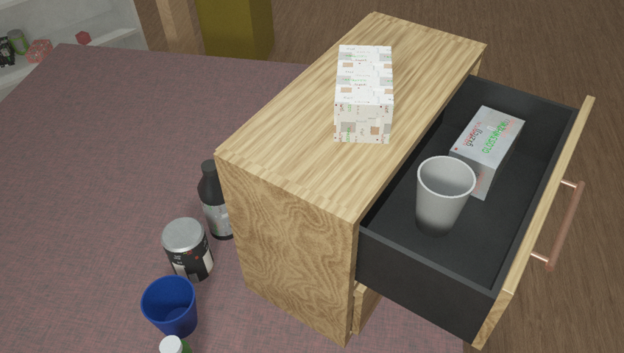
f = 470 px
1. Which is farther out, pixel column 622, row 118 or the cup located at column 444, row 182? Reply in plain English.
The farther one is pixel column 622, row 118.
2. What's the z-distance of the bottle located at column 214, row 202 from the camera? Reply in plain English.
0.837 meters.
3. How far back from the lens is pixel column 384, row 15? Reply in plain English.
0.830 meters.
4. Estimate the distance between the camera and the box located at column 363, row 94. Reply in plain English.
It's 0.578 meters away.
